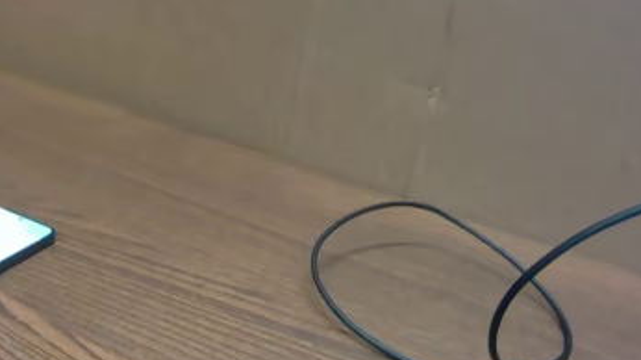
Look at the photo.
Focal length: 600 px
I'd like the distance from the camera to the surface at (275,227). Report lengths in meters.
0.552
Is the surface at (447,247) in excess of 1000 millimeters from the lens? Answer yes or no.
No.
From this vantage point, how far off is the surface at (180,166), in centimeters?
64.1
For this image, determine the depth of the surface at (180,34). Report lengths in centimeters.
73.2
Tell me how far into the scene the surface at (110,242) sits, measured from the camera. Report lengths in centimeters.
47.7
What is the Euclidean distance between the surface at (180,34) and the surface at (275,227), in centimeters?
31.6
